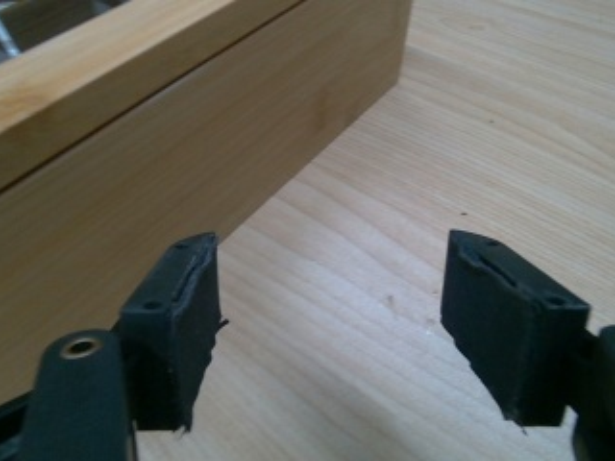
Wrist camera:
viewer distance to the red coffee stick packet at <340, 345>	not in view
pixel of the box wall	<81, 193>
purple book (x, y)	not in frame
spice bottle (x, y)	spice bottle not visible
